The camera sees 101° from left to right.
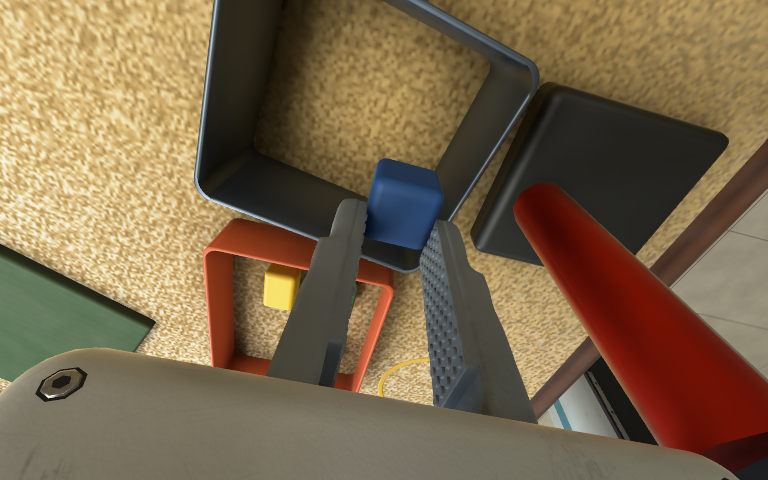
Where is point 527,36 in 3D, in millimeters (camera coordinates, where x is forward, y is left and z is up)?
(181, -82, 117)

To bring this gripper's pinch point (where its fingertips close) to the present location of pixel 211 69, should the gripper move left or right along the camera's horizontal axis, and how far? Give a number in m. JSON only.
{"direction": "left", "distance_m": 0.077}

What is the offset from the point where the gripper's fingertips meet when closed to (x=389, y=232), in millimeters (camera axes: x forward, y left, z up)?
(-19, 3, -8)

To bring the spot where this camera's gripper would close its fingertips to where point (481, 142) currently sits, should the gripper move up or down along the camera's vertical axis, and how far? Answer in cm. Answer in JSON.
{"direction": "up", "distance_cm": 3.9}

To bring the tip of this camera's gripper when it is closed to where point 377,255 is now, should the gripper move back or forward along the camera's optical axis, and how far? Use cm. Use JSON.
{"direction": "forward", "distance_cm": 4.0}

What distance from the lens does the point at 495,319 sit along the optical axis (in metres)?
0.086

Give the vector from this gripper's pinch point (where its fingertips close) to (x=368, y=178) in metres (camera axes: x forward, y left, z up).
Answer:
(0.086, 0.017, 0.034)

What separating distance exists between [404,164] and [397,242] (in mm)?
34

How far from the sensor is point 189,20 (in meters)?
0.183

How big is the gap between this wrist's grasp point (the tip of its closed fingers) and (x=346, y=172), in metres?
0.098

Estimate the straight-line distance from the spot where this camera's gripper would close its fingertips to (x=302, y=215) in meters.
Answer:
0.066

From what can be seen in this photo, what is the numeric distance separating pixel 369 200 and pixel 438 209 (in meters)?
0.027

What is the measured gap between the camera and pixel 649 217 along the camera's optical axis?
21.6cm

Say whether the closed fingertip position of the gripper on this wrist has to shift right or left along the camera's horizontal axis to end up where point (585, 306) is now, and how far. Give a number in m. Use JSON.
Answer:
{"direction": "right", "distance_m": 0.067}

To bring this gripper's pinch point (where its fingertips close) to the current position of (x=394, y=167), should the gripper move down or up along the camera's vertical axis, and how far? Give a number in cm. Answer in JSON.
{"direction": "up", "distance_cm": 1.9}

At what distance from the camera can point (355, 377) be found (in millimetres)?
337

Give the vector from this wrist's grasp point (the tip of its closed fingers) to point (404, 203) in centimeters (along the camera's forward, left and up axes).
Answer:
(-2.6, -0.3, 0.3)

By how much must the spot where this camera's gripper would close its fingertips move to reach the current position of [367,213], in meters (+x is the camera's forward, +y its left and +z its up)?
(-0.021, 0.012, 0.000)

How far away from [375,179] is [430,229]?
0.030 m

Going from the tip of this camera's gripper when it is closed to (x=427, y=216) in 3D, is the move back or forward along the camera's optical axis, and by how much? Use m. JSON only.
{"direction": "back", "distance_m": 0.023}
